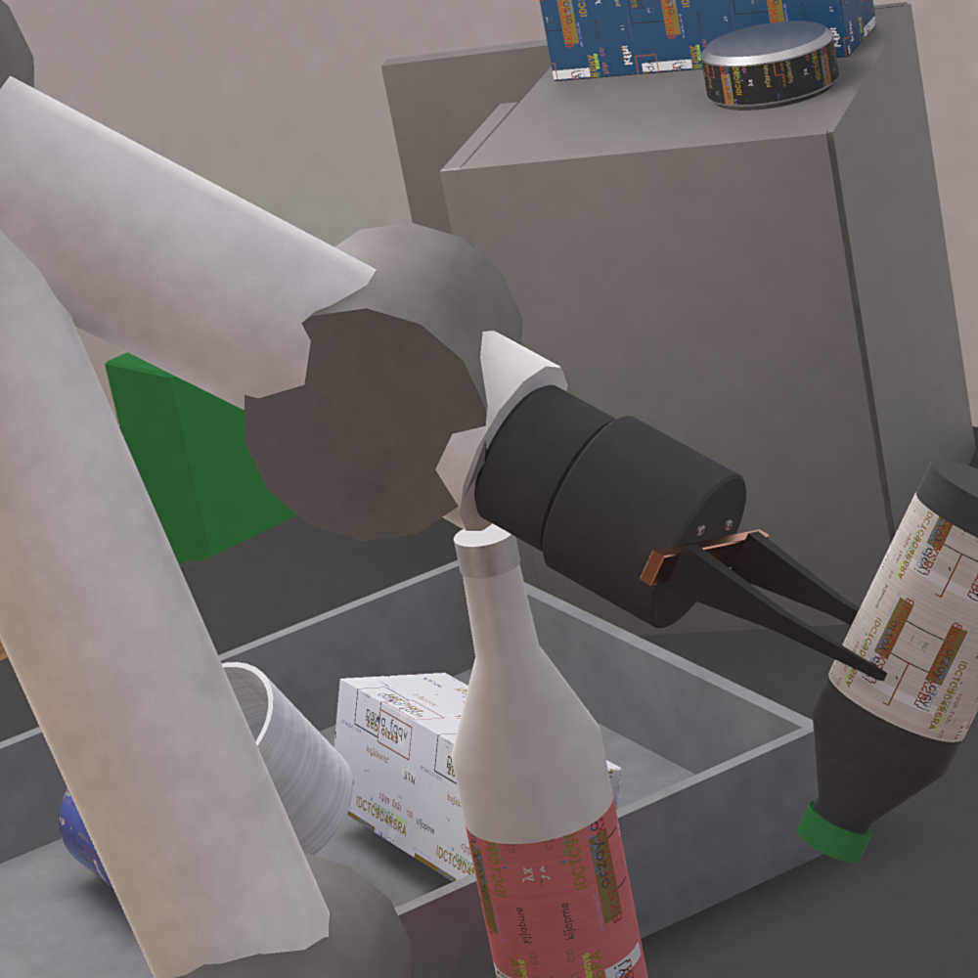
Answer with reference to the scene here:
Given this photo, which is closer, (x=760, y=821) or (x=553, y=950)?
(x=553, y=950)

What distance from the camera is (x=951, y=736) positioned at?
151.4 centimetres

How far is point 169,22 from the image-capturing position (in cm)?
494.7

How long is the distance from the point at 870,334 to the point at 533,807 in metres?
0.592

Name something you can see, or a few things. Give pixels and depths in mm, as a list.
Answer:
- bottle (536, 792): 1765 mm

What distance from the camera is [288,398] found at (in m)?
1.572

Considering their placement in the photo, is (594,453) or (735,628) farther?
(735,628)

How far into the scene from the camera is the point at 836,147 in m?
2.200

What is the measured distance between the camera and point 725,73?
2266 mm

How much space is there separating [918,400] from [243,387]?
0.904 metres

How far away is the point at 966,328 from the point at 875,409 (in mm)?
2204

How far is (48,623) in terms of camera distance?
1.535 m

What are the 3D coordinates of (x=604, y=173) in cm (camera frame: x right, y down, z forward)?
(7.2, -19.6, 224.0)

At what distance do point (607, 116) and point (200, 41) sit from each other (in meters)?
2.681

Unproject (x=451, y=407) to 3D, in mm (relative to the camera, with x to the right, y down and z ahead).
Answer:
(-16, -36, 1563)

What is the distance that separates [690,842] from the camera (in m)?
1.981

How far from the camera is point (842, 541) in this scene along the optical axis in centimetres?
229.5

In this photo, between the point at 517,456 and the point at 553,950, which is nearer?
the point at 517,456
